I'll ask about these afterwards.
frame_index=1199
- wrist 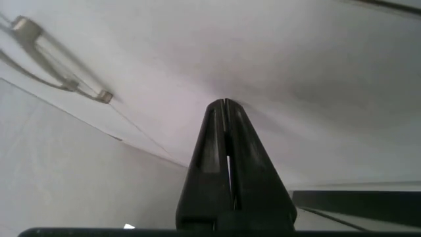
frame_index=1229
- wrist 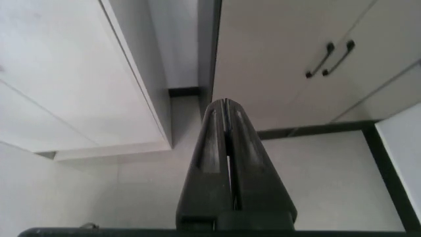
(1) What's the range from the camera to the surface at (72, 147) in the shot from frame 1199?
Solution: The camera is 964 mm from the surface at (72, 147) in the shot from frame 1199.
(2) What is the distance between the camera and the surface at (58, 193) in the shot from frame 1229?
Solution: Roughly 1011 mm.
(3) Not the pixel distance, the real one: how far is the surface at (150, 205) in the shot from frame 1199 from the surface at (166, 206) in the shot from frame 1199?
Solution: Roughly 67 mm.
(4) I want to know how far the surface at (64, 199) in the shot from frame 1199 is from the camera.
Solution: 916 mm from the camera.
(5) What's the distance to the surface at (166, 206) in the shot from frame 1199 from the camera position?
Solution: About 888 mm.
